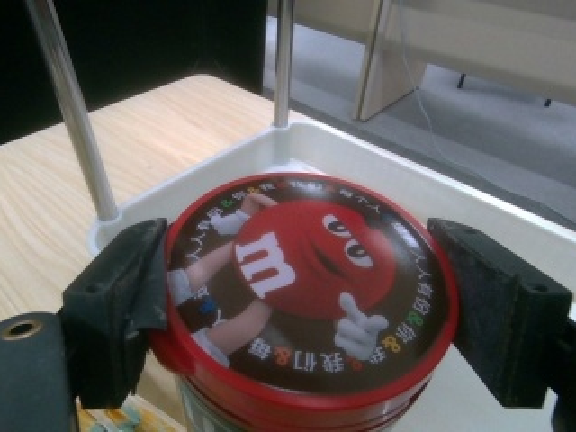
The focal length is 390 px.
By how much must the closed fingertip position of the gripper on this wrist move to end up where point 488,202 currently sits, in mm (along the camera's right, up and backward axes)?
(134, 16, -161)

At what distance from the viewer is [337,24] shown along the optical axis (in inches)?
68.11

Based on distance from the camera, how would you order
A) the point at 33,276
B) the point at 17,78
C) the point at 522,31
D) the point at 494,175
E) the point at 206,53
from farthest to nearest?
1. the point at 494,175
2. the point at 522,31
3. the point at 206,53
4. the point at 17,78
5. the point at 33,276

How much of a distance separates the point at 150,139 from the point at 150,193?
208mm

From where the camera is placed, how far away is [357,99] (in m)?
1.83

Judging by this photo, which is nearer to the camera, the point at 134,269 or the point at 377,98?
the point at 134,269

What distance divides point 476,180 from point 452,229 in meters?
1.71

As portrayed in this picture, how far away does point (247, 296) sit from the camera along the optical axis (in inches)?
2.97

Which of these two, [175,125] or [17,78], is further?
[17,78]

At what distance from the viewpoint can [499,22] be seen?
4.797 feet

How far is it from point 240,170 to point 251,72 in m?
0.98

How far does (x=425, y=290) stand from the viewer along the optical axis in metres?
0.08

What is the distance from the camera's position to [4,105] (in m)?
0.75

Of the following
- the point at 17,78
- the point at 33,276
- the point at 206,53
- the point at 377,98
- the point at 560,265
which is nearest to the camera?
the point at 560,265

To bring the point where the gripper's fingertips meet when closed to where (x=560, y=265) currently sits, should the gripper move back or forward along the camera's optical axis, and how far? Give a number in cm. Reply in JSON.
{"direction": "forward", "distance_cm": 14.8}

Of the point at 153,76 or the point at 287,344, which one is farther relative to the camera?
the point at 153,76

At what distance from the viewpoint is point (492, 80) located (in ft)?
5.22

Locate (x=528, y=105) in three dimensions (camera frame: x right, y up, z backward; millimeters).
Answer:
(1293, 599, -2198)

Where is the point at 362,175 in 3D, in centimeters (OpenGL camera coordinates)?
(6.0, 3.3, -32.6)

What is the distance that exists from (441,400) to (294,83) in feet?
6.89

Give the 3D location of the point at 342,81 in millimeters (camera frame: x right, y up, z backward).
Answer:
(301, 747, -2202)

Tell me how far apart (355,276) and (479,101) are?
2.42 m

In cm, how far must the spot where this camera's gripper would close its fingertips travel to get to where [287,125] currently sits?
23.3

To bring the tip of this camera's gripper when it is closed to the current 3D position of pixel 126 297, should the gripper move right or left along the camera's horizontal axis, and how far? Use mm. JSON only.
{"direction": "left", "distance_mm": 30}

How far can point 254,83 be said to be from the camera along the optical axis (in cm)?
122.4

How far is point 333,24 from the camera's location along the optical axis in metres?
1.74
